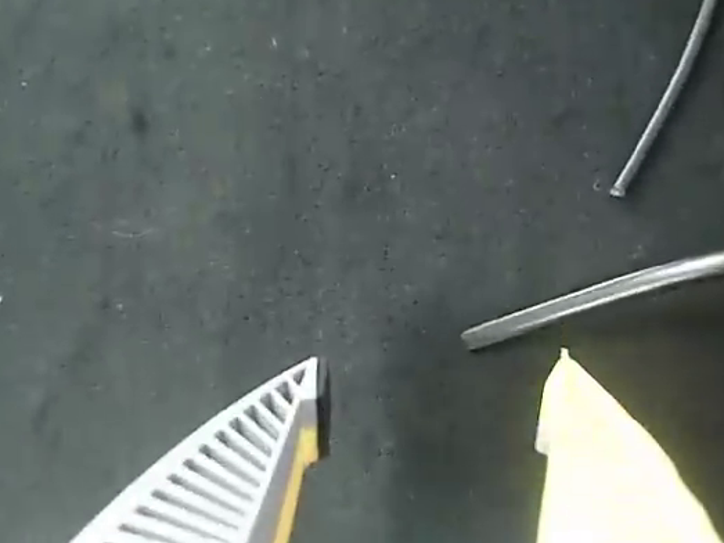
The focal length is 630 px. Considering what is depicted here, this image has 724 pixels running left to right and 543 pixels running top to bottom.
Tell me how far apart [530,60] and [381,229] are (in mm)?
52

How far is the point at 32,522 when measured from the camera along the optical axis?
6.30 inches

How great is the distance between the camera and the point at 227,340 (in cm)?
15.4

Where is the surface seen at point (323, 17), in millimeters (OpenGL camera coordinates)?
(-10, 65, -161)

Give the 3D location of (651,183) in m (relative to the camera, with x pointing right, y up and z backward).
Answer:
(0.062, 0.019, -0.136)

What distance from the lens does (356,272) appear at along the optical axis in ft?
0.487

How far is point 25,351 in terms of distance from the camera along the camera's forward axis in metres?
0.168

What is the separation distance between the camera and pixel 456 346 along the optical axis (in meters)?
0.140

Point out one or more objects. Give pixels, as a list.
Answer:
- black cable [620,290]

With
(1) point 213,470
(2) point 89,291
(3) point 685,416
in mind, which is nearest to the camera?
(1) point 213,470

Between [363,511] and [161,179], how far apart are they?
98mm

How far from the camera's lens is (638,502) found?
86 mm

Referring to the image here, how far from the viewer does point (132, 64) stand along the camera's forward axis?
174mm

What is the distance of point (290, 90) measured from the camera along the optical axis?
0.160 metres

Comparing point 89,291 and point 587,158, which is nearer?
point 587,158

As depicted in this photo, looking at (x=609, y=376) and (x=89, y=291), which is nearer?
(x=609, y=376)

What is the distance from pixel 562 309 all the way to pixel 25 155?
150mm

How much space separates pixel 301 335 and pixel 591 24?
3.84 inches
